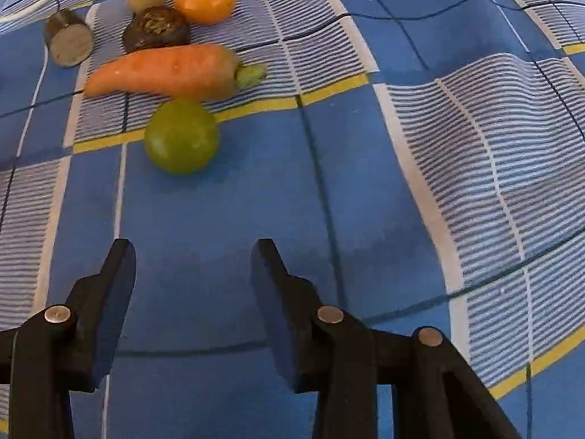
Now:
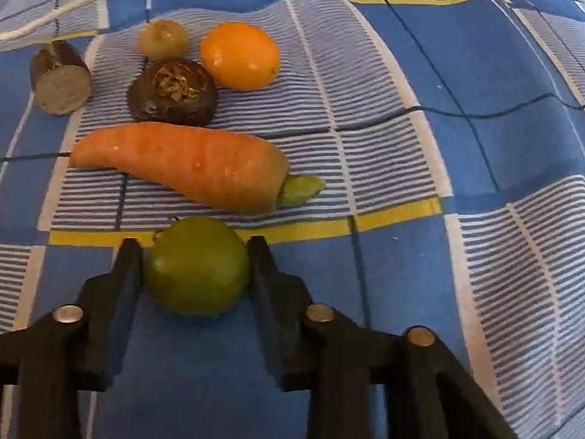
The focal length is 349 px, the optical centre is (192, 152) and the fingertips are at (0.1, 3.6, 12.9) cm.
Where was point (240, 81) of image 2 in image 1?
[206, 16]
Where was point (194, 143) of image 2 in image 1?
[171, 56]
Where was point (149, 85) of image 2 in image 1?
[137, 28]
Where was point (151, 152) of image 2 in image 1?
[142, 69]
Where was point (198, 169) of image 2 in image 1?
[176, 71]
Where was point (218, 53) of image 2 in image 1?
out of view
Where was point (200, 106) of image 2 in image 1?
[176, 36]
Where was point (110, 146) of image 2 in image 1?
[113, 73]
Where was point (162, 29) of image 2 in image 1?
out of view
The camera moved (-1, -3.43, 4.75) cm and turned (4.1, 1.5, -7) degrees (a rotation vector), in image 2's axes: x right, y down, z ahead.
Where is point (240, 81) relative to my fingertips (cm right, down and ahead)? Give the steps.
Same point in image 1: (206, 16)
Lens distortion: too large to triangulate
Depth by eye: about 15.6 cm
Right of the camera = (x - centre x) * depth / focal length = (240 - 192) * 15.6 / 349 = 2.1 cm
Down from the camera = (y - centre y) * depth / focal length = (81 - 152) * 15.6 / 349 = -3.2 cm
Offset = (right, down, depth) - fingertips = (2.1, -3.2, 15.6) - (0.1, 3.6, 12.9) = (2.0, -6.8, 2.7) cm
If I closed now, would that point be between the fingertips? no
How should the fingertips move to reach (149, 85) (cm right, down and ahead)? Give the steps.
Same point in image 1: (137, 28)
Lens distortion: too large to triangulate
Depth by eye: about 15.6 cm
Right of the camera = (x - centre x) * depth / focal length = (149 - 192) * 15.6 / 349 = -1.9 cm
Down from the camera = (y - centre y) * depth / focal length = (85 - 152) * 15.6 / 349 = -3.0 cm
Offset = (right, down, depth) - fingertips = (-1.9, -3.0, 15.6) - (0.1, 3.6, 12.9) = (-2.0, -6.6, 2.7) cm
If I closed now, would that point be between the fingertips? no
